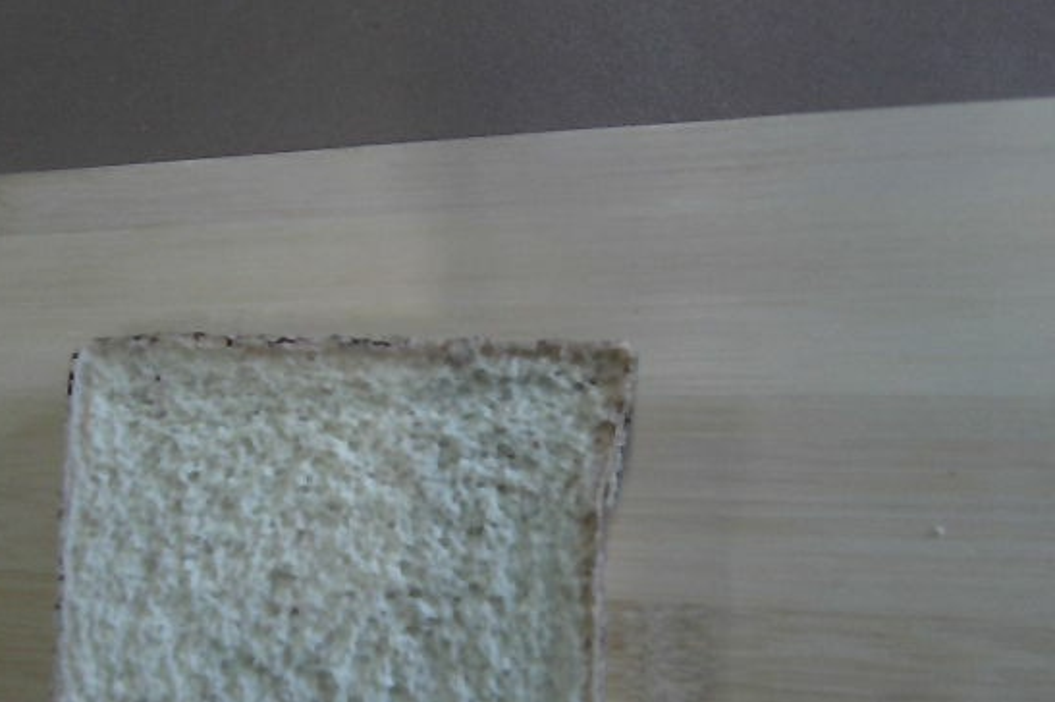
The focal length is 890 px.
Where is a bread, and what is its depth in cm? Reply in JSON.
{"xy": [328, 647], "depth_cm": 15.8}
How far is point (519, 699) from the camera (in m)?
0.153
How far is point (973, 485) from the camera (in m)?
0.155
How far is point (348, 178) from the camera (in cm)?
19.4
